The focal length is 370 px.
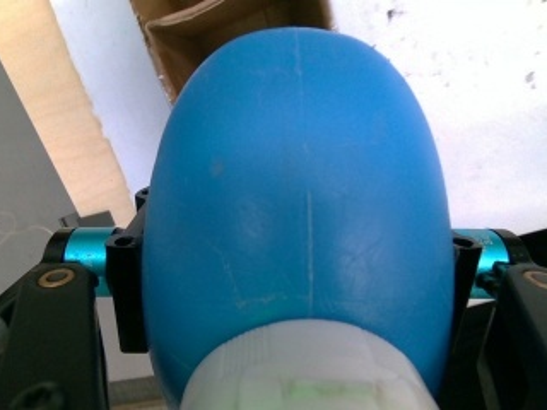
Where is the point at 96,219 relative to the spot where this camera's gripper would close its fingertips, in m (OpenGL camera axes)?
(-0.207, -0.010, -0.303)

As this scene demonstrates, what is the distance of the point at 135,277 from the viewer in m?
0.08

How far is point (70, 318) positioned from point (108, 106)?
365mm

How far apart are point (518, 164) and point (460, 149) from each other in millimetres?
62

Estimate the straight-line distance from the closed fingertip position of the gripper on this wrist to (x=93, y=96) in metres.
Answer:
0.34

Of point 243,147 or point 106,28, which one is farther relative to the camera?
point 106,28

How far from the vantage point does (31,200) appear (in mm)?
1305

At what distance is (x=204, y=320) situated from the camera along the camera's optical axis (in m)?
0.07

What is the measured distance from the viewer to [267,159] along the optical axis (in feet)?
0.23

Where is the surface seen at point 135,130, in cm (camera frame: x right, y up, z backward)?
(-14.6, 7.9, -38.2)

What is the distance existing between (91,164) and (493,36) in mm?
417

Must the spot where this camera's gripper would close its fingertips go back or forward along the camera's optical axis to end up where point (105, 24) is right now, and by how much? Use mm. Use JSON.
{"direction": "forward", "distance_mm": 233}

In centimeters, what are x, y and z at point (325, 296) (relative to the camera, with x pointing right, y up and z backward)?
(0.9, -1.6, -6.5)

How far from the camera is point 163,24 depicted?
19.9 centimetres

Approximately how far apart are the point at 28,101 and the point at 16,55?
46mm

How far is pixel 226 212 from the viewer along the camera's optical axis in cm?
6.7

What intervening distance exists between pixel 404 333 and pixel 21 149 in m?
1.50

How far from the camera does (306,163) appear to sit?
6.9 cm

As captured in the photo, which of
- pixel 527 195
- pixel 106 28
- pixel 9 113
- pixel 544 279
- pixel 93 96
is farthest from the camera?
pixel 9 113

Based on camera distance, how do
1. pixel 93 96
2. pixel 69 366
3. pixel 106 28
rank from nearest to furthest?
1. pixel 69 366
2. pixel 106 28
3. pixel 93 96

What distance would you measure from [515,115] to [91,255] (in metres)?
0.41

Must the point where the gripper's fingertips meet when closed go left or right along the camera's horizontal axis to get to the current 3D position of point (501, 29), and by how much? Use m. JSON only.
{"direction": "right", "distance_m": 0.205}

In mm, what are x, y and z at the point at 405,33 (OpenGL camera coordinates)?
(121, 158, -350)

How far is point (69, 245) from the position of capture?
8.5 cm

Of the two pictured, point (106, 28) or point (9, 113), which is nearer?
point (106, 28)

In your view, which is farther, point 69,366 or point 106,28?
point 106,28

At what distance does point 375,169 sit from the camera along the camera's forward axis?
0.07 metres
